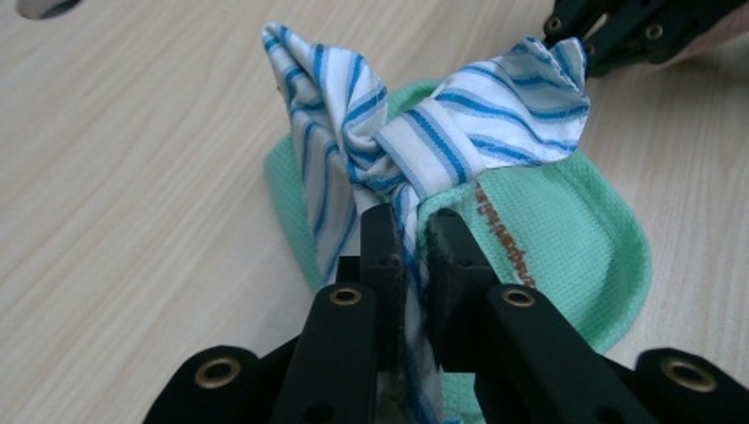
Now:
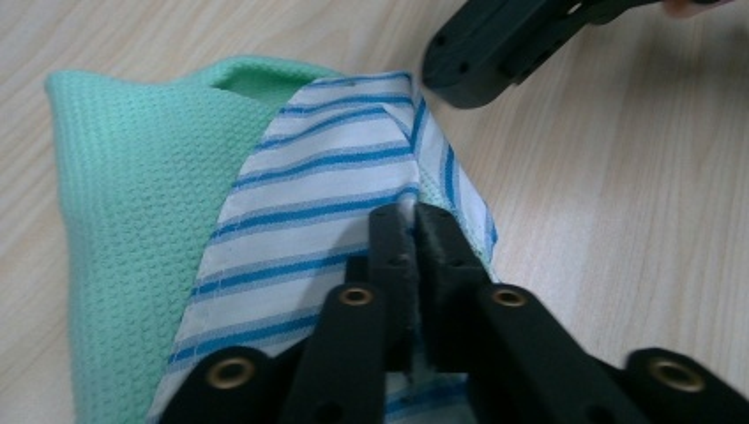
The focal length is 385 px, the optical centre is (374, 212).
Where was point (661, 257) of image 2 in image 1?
[692, 247]
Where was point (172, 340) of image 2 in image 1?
hidden
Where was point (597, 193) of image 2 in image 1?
[633, 196]
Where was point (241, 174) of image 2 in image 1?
hidden
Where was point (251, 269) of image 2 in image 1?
hidden
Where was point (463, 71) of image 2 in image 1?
moved
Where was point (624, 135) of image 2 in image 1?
[655, 147]
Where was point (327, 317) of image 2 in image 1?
on the gripper
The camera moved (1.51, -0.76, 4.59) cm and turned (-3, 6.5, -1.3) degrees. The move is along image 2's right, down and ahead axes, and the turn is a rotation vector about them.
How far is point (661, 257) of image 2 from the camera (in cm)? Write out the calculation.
Match in image 1: (692, 247)
Lens distortion: small
With the camera's turn undone = (692, 247) rotated by (3, -6.5, 1.3) degrees = (623, 231)
Shift in x = 623 - 661 = -38 px
Pixels from centre = 623 - 374 = 249 px
Depth = (focal length · move right - pixels from centre · move ahead) / shift = (385 · 1.51 - 249 · 4.59) / (-38) = (581.35 - 1142.91) / (-38) = -561.56 / (-38) = 14.8 cm
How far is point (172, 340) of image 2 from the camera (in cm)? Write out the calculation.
Match in image 1: hidden, so can't triangulate
Depth ≈ 8.1 cm
